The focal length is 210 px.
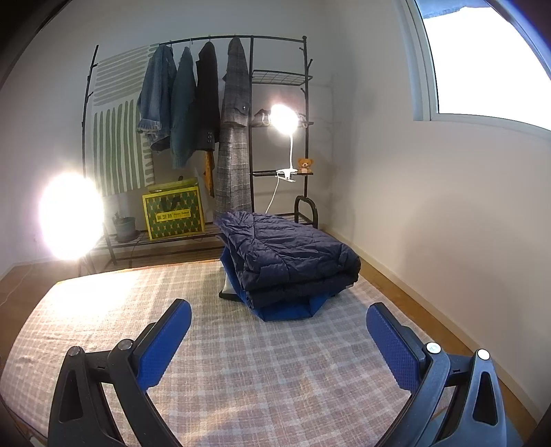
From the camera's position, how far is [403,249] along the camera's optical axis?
108.2cm

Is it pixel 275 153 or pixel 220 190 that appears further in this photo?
pixel 275 153

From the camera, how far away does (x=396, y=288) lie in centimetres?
109.4

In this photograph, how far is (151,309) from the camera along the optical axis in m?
0.47

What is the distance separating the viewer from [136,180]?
103.9 cm

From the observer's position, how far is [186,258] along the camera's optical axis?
1323 millimetres

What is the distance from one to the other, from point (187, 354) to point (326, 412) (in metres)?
0.28

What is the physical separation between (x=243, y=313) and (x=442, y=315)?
1002 mm

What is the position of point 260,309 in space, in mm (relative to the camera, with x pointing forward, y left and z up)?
(453, 35, -165)

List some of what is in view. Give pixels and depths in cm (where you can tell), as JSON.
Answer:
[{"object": "small brown teddy bear", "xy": [305, 166], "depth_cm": 131.5}, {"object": "small potted plant", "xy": [124, 227], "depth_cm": 109.9}, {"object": "black metal clothes rack", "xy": [251, 103]}, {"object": "teal sweater", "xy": [184, 110], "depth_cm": 79.6}, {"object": "white clip lamp", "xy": [284, 119], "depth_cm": 94.7}, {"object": "black coat", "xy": [208, 103], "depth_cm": 82.3}]

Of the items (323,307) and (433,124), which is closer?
(323,307)

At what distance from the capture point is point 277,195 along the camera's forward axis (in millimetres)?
1710

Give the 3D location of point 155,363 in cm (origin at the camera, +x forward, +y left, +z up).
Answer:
(6.6, 5.0, -5.4)

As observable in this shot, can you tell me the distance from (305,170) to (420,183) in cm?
72.4

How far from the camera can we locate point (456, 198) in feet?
2.27

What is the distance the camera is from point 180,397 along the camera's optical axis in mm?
254

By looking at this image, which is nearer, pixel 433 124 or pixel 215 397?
pixel 215 397

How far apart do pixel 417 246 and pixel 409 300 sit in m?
0.31
